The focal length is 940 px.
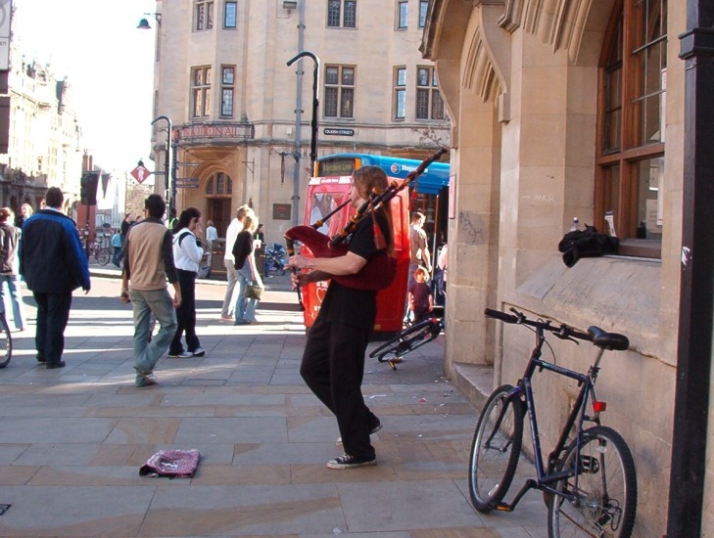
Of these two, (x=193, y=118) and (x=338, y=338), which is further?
(x=193, y=118)

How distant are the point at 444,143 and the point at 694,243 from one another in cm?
3459

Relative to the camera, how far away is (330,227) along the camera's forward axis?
1371 cm

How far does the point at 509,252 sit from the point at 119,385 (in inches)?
158

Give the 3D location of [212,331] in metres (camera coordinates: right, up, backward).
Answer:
(-2.14, -0.92, -13.90)

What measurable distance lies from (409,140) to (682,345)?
36053 millimetres

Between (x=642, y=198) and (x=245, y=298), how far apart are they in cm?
956

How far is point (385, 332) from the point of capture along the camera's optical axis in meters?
12.8

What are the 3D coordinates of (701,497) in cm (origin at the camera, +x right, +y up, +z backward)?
(132, -87, -357)

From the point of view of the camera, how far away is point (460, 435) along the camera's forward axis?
6921 mm

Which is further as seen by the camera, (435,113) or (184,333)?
(435,113)

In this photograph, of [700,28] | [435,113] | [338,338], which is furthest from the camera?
[435,113]

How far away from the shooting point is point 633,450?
4.37 m

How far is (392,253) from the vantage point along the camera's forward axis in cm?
584

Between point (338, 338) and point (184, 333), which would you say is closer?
point (338, 338)

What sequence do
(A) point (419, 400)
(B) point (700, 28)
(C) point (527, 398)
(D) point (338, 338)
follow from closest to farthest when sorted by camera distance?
(B) point (700, 28) → (C) point (527, 398) → (D) point (338, 338) → (A) point (419, 400)

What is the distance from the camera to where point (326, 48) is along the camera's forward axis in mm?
39729

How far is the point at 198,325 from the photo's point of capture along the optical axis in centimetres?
1467

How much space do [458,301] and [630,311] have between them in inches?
187

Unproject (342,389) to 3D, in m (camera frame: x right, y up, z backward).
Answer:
(-0.09, -0.74, -5.77)

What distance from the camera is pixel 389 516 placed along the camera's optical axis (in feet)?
16.3

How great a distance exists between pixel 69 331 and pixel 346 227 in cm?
848

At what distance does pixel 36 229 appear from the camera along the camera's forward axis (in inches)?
389
